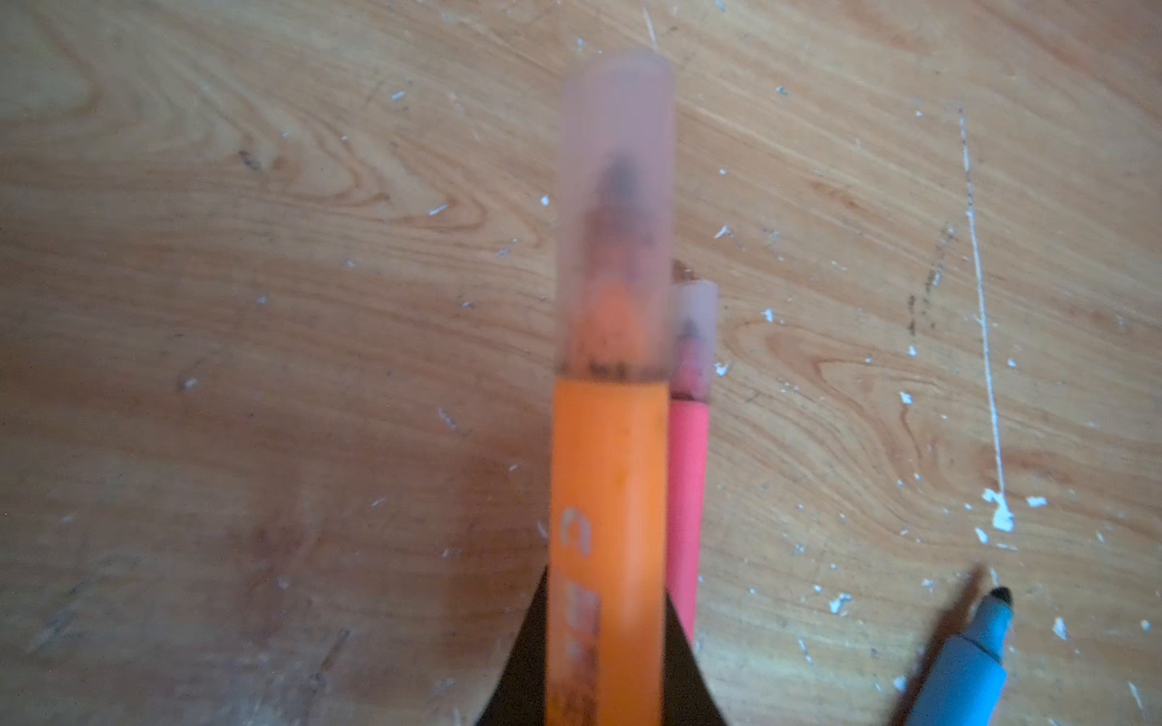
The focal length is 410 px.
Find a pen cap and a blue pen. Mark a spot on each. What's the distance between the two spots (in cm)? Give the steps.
Pen cap: at (696, 293), depth ≈ 12.8 cm
Blue pen: at (958, 697), depth ≈ 12.7 cm
Difference across the image ≈ 14.4 cm
Depth difference = 12.8 - 12.7 = 0.1 cm
Total distance = √(difference across the image² + depth difference²) = √(14.4² + 0.1²) = 14.4 cm
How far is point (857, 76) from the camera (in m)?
0.183
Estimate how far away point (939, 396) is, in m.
0.161
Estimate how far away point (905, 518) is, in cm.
14.7
